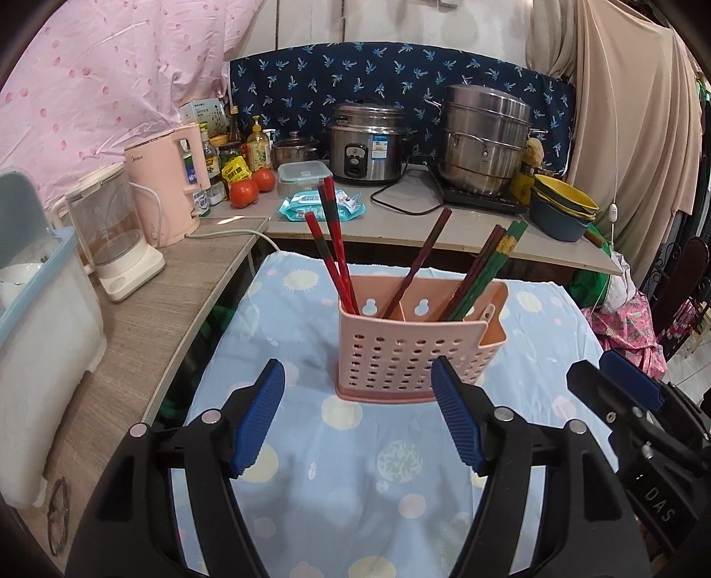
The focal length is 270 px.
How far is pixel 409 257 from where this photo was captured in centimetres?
62.1

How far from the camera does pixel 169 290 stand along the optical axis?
392 mm

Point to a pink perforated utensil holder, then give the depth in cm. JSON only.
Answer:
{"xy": [413, 343], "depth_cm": 24.5}

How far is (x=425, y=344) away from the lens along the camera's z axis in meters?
0.246

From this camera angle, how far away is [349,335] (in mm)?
244

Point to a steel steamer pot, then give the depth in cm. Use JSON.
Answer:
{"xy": [485, 142], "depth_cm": 60.6}

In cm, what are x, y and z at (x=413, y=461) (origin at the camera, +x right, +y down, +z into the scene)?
(6.4, 19.4, 25.8)

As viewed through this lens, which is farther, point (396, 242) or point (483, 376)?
point (396, 242)

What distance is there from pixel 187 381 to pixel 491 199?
876 mm

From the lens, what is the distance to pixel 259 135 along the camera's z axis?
2.723 ft

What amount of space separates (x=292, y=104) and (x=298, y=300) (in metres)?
0.918

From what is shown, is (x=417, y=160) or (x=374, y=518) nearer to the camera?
(x=374, y=518)

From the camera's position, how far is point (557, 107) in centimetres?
69.4

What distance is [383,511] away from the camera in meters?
0.213

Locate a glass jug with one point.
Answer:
[116, 240]

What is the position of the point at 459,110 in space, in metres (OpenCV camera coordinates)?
(0.288, -0.494, 0.606)

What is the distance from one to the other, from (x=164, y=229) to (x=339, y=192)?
0.443 meters

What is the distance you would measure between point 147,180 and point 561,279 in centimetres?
118.3

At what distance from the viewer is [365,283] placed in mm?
277

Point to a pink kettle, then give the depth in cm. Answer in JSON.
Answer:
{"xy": [167, 187], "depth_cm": 44.0}

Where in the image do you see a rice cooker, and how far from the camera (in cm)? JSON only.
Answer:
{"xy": [367, 147], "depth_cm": 73.5}

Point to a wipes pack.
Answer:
(302,207)
